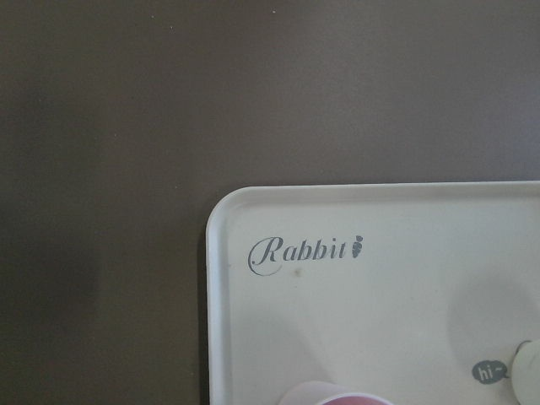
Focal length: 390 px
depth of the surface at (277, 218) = 0.29 metres
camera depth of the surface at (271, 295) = 0.28 metres
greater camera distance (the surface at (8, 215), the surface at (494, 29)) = the surface at (494, 29)
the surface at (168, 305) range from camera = 0.27 metres
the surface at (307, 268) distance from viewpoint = 0.29 metres
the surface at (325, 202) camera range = 0.30 metres
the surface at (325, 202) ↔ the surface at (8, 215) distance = 0.22 metres
